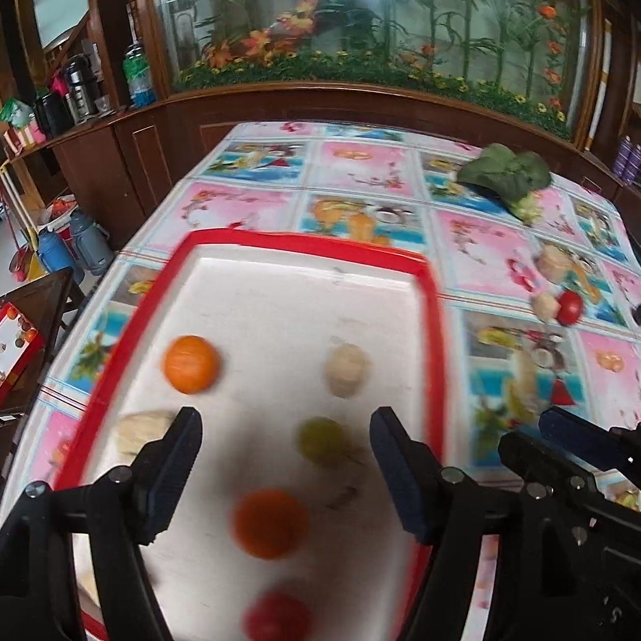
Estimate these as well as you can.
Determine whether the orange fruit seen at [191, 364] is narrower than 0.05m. Yes
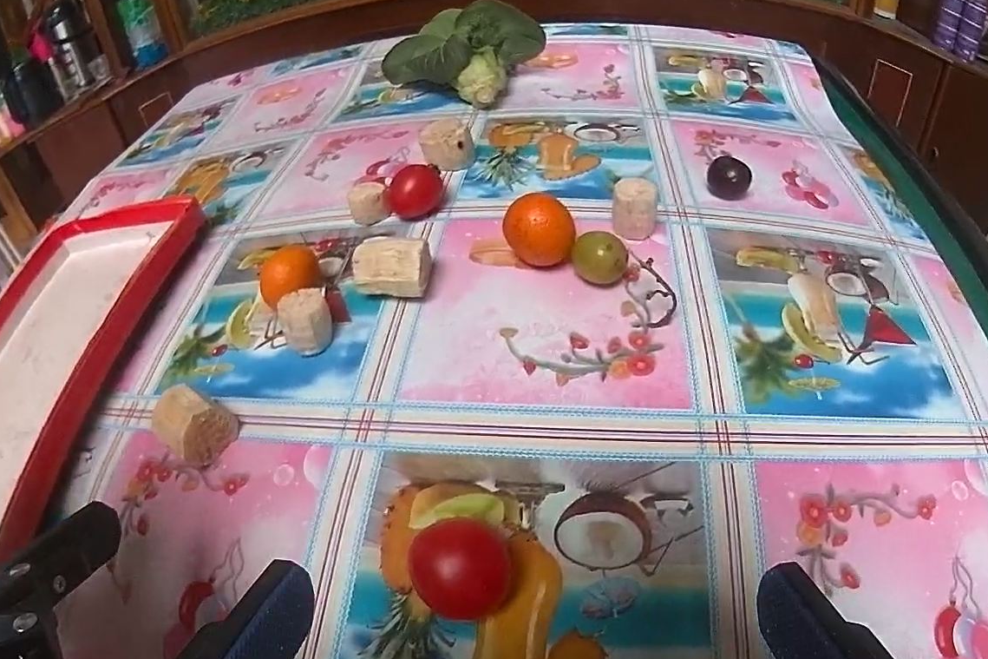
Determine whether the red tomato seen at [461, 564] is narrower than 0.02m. No
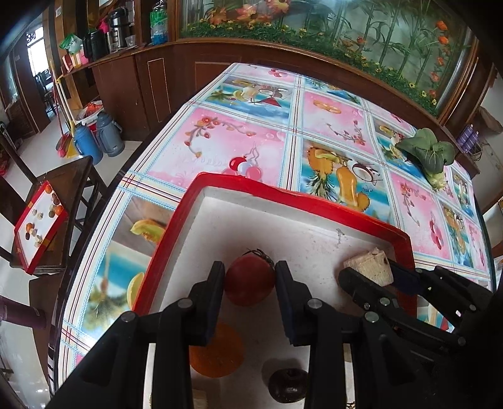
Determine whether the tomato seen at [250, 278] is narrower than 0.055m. Yes
